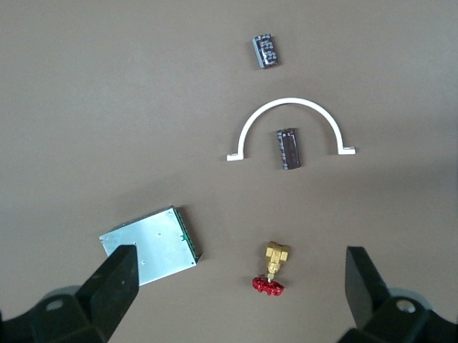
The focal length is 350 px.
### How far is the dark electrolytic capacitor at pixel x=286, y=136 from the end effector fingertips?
Approximately 38.3 centimetres

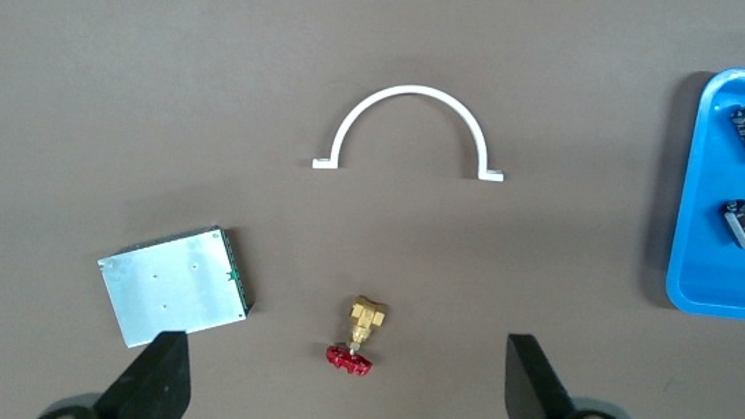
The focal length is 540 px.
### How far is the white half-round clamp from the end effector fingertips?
Approximately 39.2 centimetres

